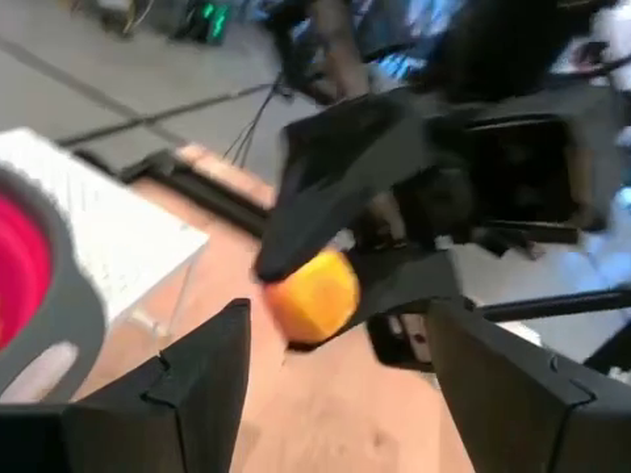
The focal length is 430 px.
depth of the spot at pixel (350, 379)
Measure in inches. 20.1 inches
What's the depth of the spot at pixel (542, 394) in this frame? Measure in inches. 2.5 inches
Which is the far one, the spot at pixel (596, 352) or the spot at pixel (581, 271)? the spot at pixel (581, 271)
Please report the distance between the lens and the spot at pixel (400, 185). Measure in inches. 7.1 inches
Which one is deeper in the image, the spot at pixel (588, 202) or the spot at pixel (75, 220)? the spot at pixel (75, 220)
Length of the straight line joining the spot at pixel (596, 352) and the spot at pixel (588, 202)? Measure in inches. 21.3 inches
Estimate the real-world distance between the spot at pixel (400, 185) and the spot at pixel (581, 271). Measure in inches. 157.0 inches
